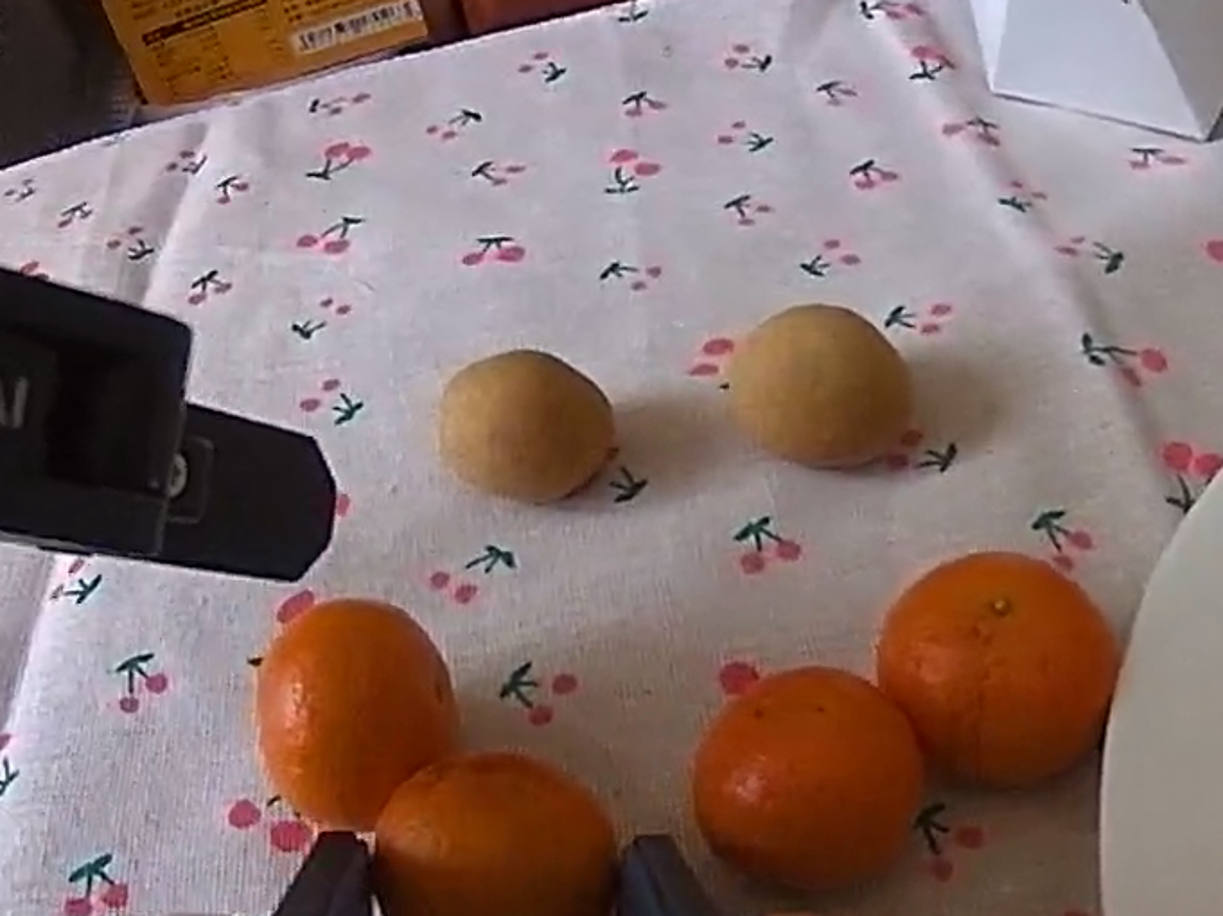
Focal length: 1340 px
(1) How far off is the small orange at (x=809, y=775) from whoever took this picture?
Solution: 6.1in or so.
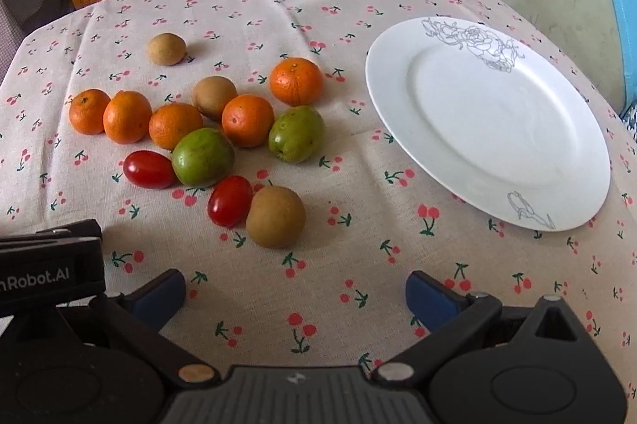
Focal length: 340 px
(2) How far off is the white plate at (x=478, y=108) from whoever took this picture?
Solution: 8.1in or so.
